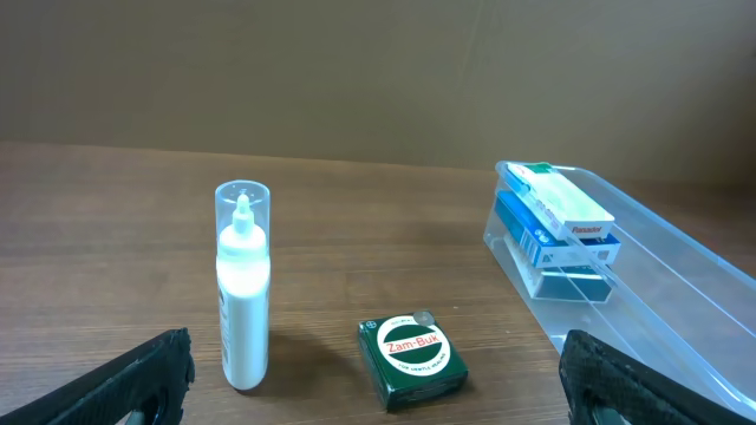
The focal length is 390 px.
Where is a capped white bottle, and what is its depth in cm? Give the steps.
Position in the image: (241, 289)
Endpoints: (217, 286), (269, 285)
Apparent size = √((269 - 217)² + (286 - 285)²) = 52 px
Actual size ≈ 2.8 cm
Depth = focal length · actual size / apparent size = 390 · 2.8 / 52 = 21.0 cm
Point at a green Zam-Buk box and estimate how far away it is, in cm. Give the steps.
Position in the image: (412, 361)
Endpoints: (399, 316), (427, 399)
Apparent size = √((427 - 399)² + (399 - 316)²) = 88 px
Actual size ≈ 6.3 cm
Depth = focal length · actual size / apparent size = 390 · 6.3 / 88 = 27.9 cm
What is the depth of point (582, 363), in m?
0.085
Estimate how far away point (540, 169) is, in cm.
43.2
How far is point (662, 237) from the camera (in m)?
0.374
